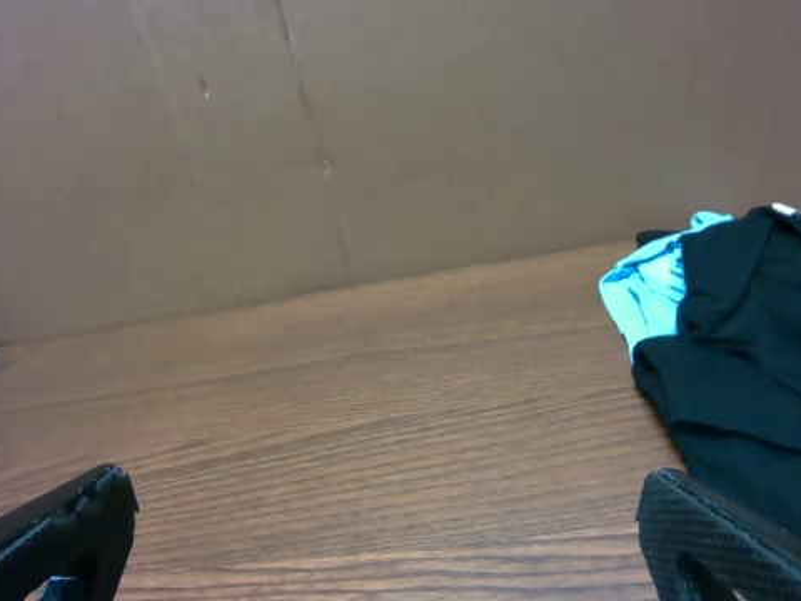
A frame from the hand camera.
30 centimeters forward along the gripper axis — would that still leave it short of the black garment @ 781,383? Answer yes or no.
No

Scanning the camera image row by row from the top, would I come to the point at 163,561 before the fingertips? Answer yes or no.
No

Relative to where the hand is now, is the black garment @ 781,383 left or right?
Right

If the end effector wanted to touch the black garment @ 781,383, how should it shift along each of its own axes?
Right by 23.1 centimeters, down by 10.5 centimeters, forward by 19.5 centimeters

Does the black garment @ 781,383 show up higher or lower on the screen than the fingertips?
Higher

